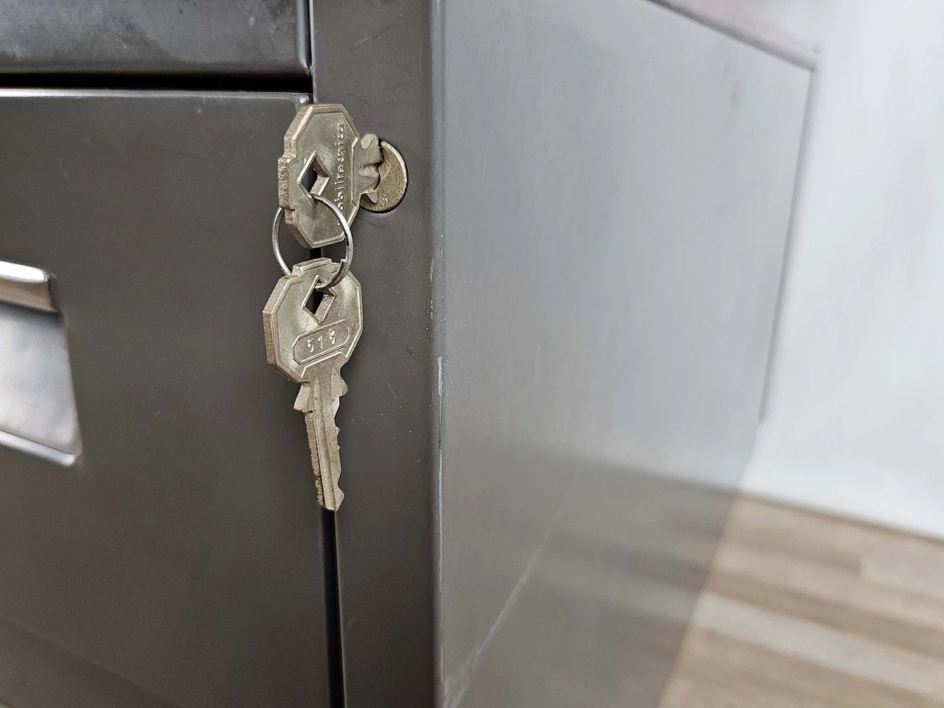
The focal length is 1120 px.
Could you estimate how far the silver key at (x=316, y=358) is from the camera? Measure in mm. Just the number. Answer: 213
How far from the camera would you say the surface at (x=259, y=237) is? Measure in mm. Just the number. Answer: 226
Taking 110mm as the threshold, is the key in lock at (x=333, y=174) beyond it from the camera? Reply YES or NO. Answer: YES
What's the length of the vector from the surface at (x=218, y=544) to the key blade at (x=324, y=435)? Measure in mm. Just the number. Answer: 56
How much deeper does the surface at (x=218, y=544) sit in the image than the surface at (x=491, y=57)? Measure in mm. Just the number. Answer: 44
